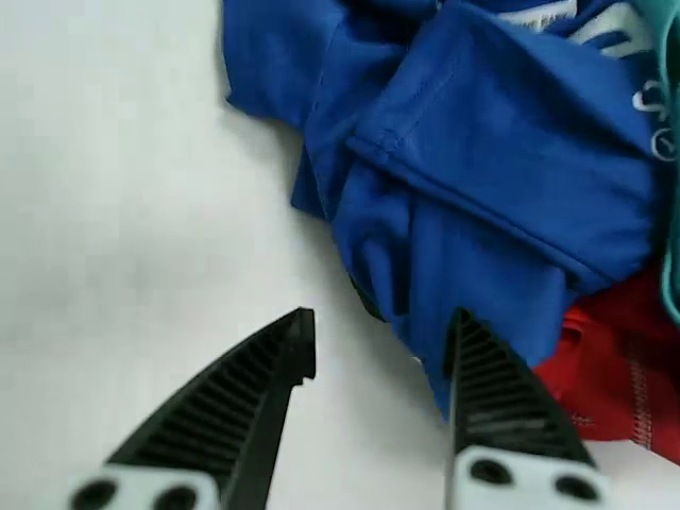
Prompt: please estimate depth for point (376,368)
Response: 23.2 cm.

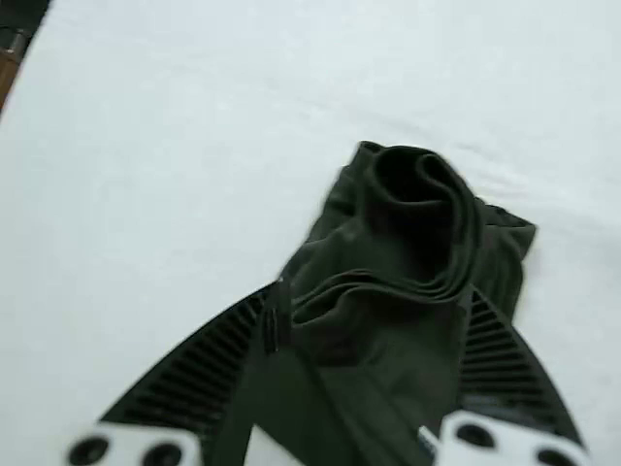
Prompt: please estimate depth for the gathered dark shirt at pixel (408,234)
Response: 21.9 cm.

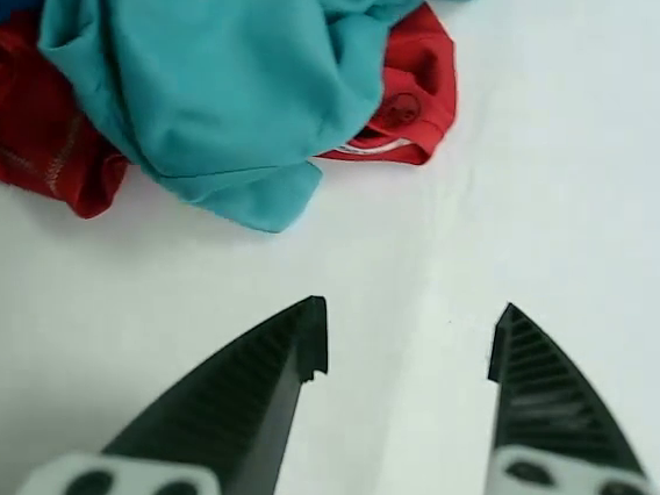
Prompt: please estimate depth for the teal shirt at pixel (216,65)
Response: 19.0 cm.

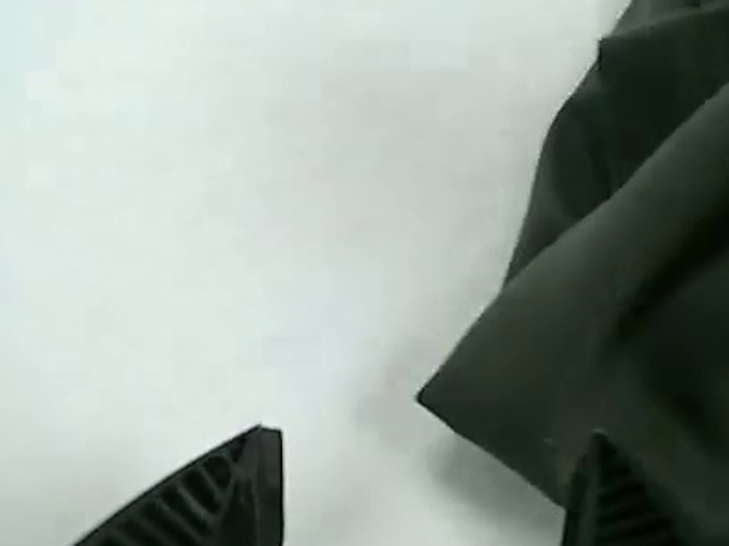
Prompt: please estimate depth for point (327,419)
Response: 19.2 cm.

